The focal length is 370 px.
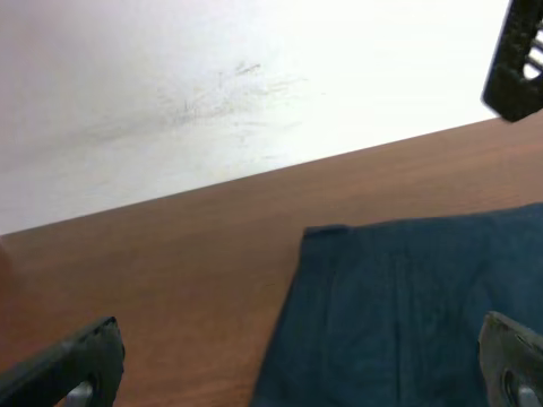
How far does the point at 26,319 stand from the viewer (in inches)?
17.84

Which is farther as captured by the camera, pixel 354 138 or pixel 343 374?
pixel 354 138

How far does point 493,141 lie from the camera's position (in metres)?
0.521

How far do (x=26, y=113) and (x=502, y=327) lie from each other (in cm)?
70.1

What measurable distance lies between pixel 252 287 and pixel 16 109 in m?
0.491

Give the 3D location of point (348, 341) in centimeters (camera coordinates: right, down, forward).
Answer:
(6.3, 11.3, 29.3)

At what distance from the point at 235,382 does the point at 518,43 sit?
28.7 cm

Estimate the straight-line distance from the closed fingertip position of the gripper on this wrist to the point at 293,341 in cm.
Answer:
23.2

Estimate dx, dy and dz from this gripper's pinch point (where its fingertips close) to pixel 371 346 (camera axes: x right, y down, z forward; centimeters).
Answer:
(7.2, 7.9, 18.9)

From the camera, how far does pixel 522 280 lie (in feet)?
0.954

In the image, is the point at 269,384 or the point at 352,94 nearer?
the point at 269,384

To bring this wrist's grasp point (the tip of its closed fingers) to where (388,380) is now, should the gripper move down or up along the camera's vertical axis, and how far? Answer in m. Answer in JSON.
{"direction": "down", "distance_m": 0.093}

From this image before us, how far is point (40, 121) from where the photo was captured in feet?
1.999

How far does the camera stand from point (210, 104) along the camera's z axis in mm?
590

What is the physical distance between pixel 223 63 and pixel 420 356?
1.559 ft

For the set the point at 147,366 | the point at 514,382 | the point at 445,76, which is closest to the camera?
the point at 514,382

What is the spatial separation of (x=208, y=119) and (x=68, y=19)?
23.0 cm

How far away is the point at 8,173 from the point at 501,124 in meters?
0.823

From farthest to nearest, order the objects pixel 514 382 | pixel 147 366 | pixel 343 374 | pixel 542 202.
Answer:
1. pixel 542 202
2. pixel 147 366
3. pixel 343 374
4. pixel 514 382

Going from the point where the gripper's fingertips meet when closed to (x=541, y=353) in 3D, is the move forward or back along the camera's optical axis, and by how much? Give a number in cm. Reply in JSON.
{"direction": "back", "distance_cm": 2.8}

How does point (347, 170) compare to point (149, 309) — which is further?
point (347, 170)

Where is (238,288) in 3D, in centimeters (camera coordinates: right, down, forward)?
(-3.4, 9.0, 39.3)

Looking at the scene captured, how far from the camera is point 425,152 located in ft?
1.803

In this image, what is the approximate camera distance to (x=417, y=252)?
0.358m

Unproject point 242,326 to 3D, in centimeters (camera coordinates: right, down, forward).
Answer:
(-2.6, 11.4, 34.5)

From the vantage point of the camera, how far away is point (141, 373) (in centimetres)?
32.9

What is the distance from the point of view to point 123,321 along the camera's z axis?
40.0 centimetres
